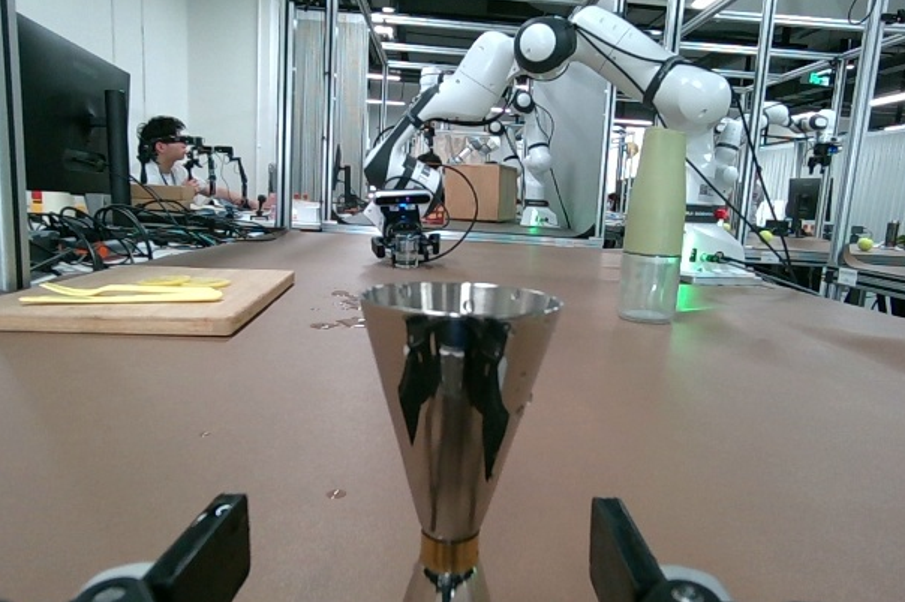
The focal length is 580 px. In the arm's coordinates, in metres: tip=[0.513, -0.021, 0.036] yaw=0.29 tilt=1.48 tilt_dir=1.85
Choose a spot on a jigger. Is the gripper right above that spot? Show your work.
Jigger: at (457, 433)
Spot straight below the gripper: (422, 507)
Error right in the image ≈ 0.009 m
Error up in the image ≈ -0.029 m, ignoring height (the point only appears above the landing spot because of the viewpoint)
Image right, in the arm's axes = (cos(yaw), sin(yaw)) = (cos(0.29), sin(0.29)) = (0.958, 0.286)
Image up, in the arm's axes = (-sin(yaw), cos(yaw)) = (-0.286, 0.958)
Move = error right * image right + error up * image up = 0.009 * (0.958, 0.286) + (-0.029) * (-0.286, 0.958) = (0.017, -0.025) m
Goal = tip + move = (0.513, -0.021) + (0.017, -0.025) = (0.530, -0.046) m
Length of the move = sqrt(0.017^2 + (-0.025)^2) = 0.030 m
Lined up (within 0.02 m)? 0.030 >= 0.02, so no
